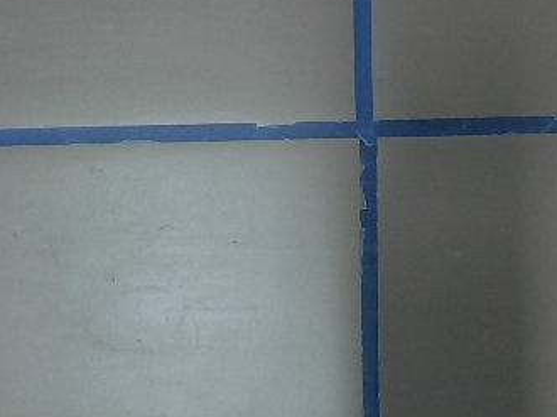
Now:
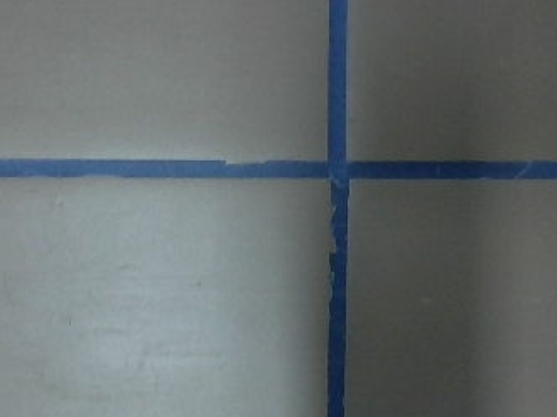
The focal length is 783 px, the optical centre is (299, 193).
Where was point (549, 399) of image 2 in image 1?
out of view
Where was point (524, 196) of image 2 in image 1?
[550, 150]
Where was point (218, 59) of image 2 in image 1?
[247, 24]
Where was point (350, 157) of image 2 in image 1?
[377, 116]
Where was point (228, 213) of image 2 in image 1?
[261, 173]
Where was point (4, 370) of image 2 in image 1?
[53, 327]
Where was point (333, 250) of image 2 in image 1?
[363, 207]
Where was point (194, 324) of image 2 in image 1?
[232, 281]
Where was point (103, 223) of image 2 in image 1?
[142, 186]
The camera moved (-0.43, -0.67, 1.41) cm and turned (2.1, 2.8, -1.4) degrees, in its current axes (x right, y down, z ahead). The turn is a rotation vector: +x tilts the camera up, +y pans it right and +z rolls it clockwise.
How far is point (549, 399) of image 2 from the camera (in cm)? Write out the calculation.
Same point in image 1: out of view, so can't triangulate
Estimated depth ≈ 45.4 cm
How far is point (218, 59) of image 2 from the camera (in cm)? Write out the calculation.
Same point in image 1: (247, 24)
Lens distortion: small
With the camera's turn undone = (247, 24) rotated by (-2.1, -2.8, 1.4) degrees = (213, 51)
Parallax in y = 51 - 59 = -8 px, too small to triangulate
Estimated depth ≈ 43.1 cm
